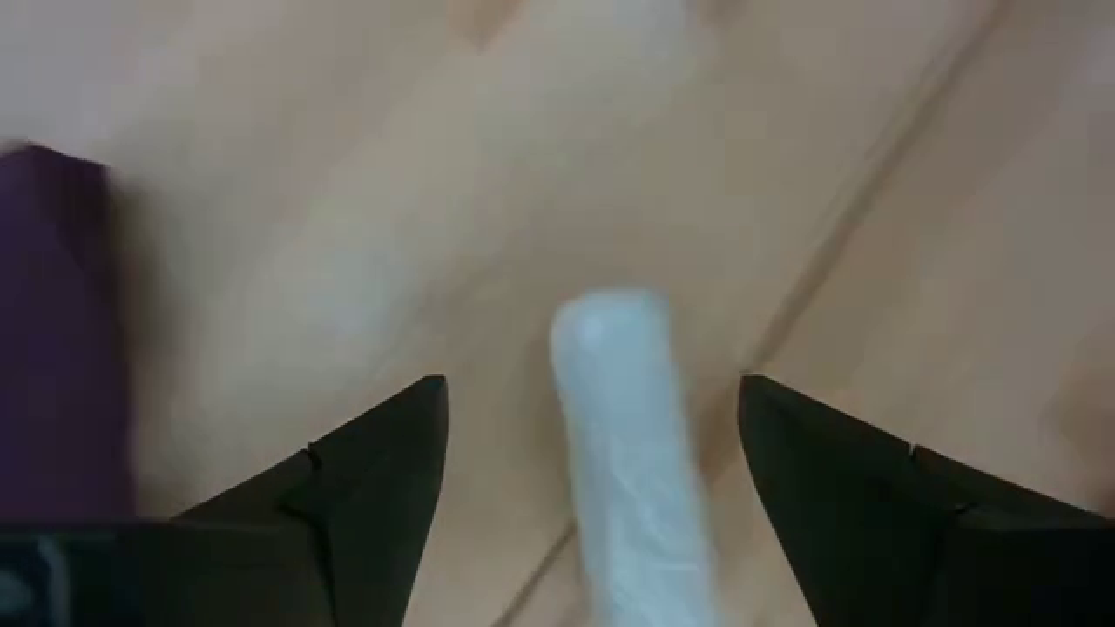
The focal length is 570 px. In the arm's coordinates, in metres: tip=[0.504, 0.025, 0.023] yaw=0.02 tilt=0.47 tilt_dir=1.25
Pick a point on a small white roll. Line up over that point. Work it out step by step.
Small white roll: pixel (636, 481)
Going straight down, the gripper lands at: (583, 399)
Gap right in the picture ≈ 0.013 m
Gap up in the picture ≈ -0.019 m
Picture right, in the arm's axes = (cos(yaw), sin(yaw)) = (cos(0.02), sin(0.02)) = (1.000, 0.020)
Picture up, in the arm's axes = (-sin(yaw), cos(yaw)) = (-0.020, 1.000)
Move = gap right × picture right + gap up × picture up = 0.013 × (1.000, 0.020) + (-0.019) × (-0.020, 1.000) = (0.013, -0.019) m
Goal = tip + move = (0.504, 0.025) + (0.013, -0.019) = (0.517, 0.006) m
Length of the move = √(0.013² + (-0.019)²) = 0.023 m
Already lined up (within 0.02 m)? 0.023 ≥ 0.02, so no
